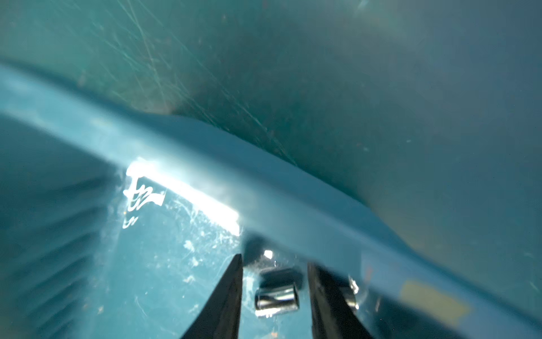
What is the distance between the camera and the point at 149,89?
88 millimetres

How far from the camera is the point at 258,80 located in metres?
0.08

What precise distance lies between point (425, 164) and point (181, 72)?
0.12 metres

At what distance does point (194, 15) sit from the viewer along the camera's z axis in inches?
3.15

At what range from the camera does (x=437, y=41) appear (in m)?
0.07

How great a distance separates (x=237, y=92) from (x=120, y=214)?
0.09 meters

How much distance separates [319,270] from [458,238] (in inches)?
2.72

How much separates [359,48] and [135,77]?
0.10 meters

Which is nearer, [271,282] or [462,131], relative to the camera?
[462,131]

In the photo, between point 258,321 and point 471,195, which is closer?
point 471,195

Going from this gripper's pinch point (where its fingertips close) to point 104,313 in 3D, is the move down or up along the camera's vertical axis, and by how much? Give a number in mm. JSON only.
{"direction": "down", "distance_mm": 35}

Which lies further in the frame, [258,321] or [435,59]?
[258,321]

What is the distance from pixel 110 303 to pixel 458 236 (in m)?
0.19

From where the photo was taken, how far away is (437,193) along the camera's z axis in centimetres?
8.6

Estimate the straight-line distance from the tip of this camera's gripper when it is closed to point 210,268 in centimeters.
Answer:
3.4

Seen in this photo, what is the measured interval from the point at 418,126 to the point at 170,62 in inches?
4.38

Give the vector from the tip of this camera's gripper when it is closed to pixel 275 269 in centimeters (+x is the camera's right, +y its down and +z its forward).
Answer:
(0.2, 0.1, 0.4)

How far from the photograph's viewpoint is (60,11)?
8.4 cm

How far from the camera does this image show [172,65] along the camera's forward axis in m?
0.09

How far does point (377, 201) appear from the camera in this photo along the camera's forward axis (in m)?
0.09

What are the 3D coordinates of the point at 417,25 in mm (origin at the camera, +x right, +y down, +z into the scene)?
(58, -50, 74)

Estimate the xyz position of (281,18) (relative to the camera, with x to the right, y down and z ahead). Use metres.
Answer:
(0.005, -0.055, 0.078)

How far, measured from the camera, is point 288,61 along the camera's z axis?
0.264ft

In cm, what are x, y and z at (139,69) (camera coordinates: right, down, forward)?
(-5.9, -4.0, 8.6)

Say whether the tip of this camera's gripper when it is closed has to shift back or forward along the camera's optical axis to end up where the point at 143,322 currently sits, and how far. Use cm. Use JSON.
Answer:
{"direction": "forward", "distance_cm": 2.0}
